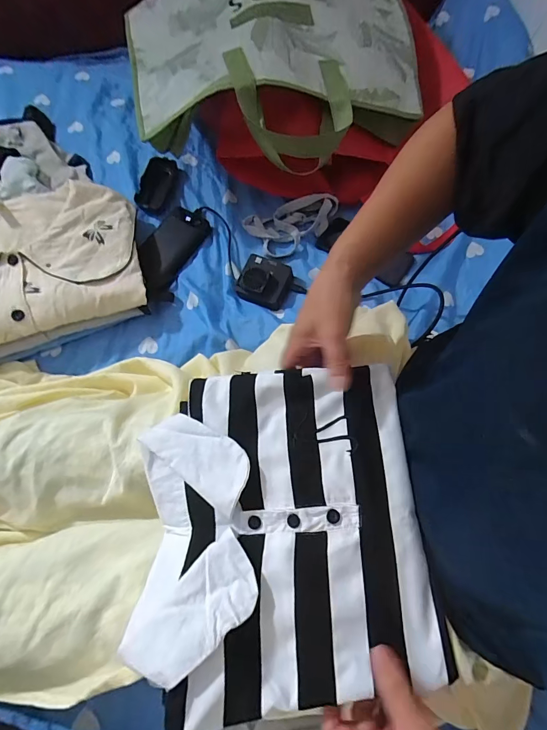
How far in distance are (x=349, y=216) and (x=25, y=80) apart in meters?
0.735

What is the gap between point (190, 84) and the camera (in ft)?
1.689

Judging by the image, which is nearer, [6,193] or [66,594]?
[66,594]

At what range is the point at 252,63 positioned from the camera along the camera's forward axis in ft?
1.644

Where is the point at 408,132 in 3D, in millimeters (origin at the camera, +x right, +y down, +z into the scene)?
(239, -406, 597)

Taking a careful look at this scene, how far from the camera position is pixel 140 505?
44.2cm

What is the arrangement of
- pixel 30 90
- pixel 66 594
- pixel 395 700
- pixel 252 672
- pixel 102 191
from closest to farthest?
pixel 395 700, pixel 252 672, pixel 66 594, pixel 102 191, pixel 30 90

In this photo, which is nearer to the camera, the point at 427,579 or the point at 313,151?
the point at 427,579

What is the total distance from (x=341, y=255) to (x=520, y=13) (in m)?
0.949

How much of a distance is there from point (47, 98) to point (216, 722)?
1.036 meters

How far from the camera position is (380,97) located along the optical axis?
559mm

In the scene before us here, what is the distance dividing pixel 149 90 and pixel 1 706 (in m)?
0.804

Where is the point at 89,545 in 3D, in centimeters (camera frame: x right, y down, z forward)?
(-19.7, 19.6, 41.4)

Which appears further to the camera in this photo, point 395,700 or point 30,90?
point 30,90

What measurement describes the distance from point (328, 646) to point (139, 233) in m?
0.651

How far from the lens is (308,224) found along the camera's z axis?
646 millimetres

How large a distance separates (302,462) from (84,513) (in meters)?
0.285

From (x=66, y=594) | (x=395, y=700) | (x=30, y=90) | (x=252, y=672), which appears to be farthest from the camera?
(x=30, y=90)

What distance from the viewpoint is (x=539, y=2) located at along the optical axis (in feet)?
2.459

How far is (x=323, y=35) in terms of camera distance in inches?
21.69

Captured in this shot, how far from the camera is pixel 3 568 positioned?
421 mm

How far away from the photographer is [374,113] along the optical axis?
55.3 cm

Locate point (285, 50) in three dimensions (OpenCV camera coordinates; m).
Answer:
(0.020, -0.460, 0.513)
